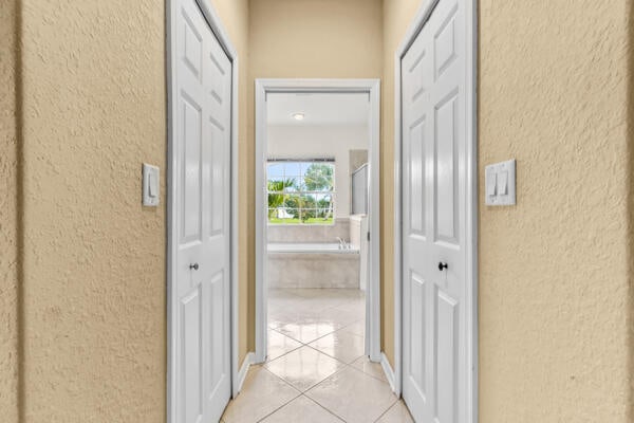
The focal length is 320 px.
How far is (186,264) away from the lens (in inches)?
45.8

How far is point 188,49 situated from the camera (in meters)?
1.19

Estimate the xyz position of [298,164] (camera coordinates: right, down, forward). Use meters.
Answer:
(-0.30, -0.75, 5.13)

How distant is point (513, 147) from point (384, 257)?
52.5 inches

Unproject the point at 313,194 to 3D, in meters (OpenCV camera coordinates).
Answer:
(-0.06, -0.28, 5.13)

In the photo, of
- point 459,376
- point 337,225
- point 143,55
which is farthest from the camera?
point 337,225

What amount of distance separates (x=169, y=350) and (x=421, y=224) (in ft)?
3.67

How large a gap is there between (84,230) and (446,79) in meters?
1.22

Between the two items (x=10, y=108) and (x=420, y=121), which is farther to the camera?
(x=420, y=121)

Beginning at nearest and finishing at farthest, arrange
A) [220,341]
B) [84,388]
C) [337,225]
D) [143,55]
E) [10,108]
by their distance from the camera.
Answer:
1. [10,108]
2. [84,388]
3. [143,55]
4. [220,341]
5. [337,225]

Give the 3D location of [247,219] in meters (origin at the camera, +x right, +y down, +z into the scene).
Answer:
(-0.45, 0.05, 2.07)

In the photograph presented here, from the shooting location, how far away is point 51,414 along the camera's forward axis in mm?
588

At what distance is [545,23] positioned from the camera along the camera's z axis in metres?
0.70

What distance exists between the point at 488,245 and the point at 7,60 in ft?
3.70

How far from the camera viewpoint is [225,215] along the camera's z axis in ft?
5.45

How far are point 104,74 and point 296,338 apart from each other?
7.30ft

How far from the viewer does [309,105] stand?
416 centimetres

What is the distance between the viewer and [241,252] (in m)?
1.92

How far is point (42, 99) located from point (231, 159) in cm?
118

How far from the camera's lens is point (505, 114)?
2.76 feet

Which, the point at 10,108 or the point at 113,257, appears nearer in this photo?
the point at 10,108

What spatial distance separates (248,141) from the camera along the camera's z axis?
2.07m

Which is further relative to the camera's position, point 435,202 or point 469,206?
point 435,202
